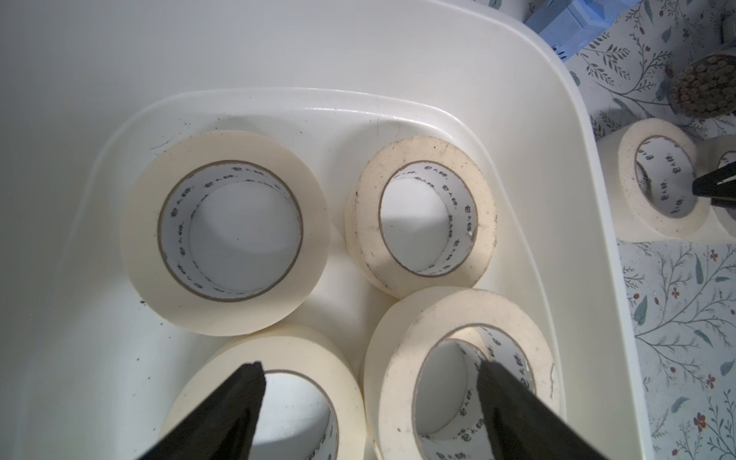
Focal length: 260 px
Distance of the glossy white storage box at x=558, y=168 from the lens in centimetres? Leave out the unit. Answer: 18.1
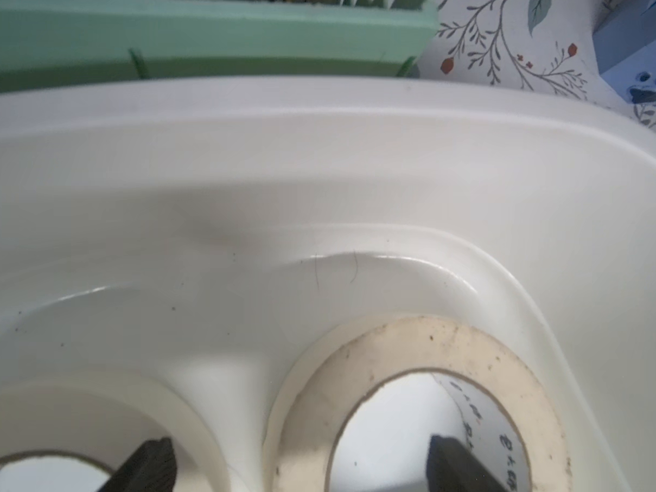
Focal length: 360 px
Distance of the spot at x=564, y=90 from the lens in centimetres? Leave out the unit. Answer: 22.8
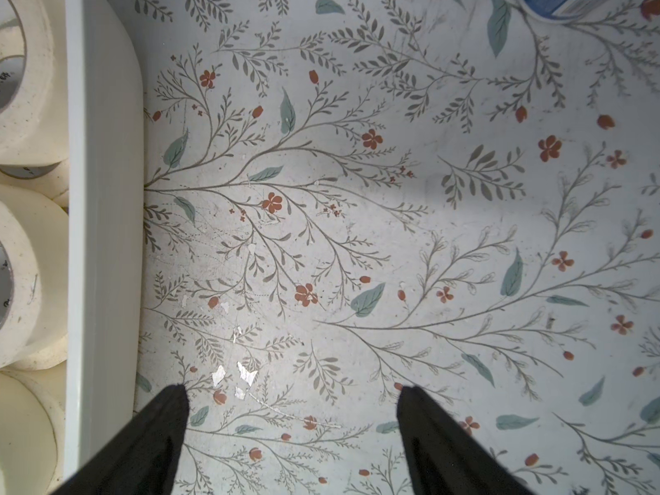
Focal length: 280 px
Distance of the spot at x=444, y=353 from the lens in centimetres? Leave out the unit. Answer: 23.8
